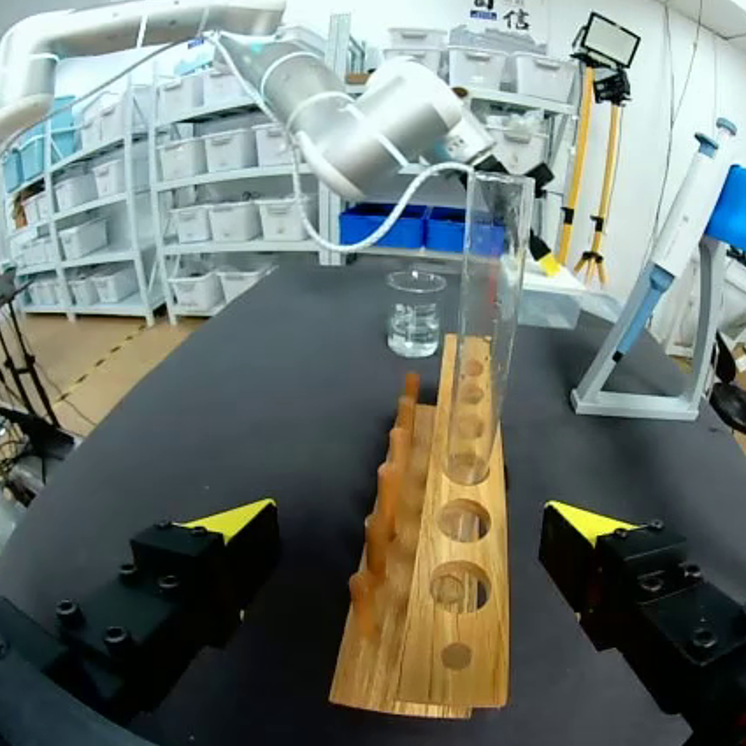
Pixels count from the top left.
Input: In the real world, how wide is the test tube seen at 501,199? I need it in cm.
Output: Best guess: 1.9cm.
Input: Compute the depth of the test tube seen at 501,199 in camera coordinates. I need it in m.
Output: I'd estimate 0.099m.
